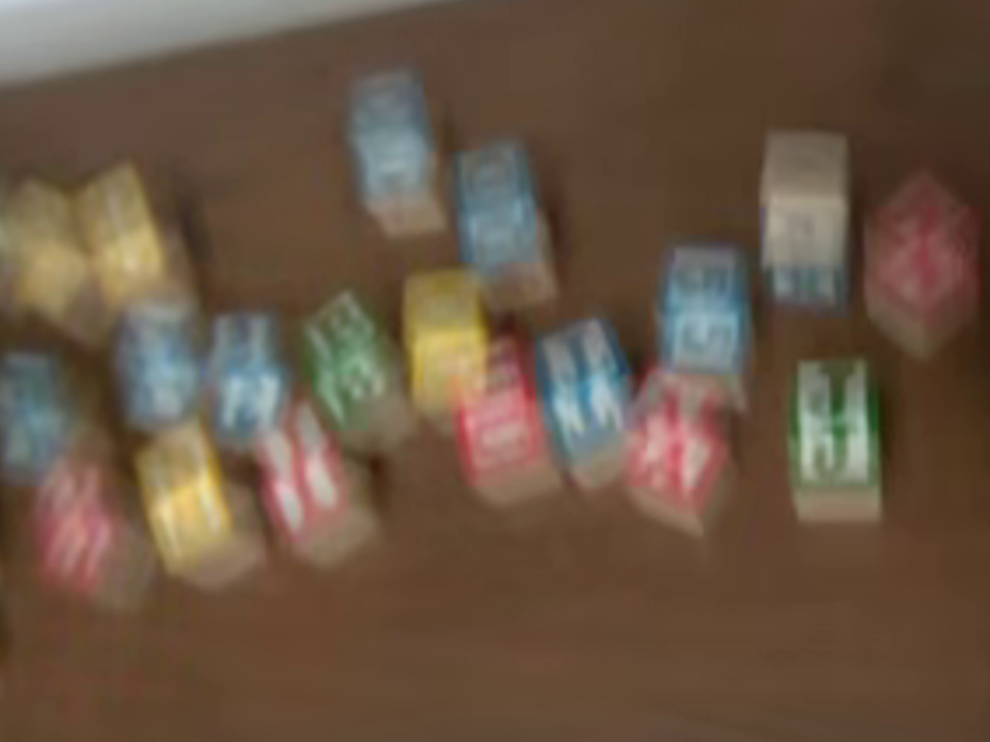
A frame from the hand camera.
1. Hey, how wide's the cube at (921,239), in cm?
Just about 3.8 cm.
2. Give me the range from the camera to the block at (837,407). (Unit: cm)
Looks like 40.0 cm.
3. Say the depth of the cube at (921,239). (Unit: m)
About 0.413 m.
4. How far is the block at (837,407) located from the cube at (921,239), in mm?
Best guess: 71 mm.
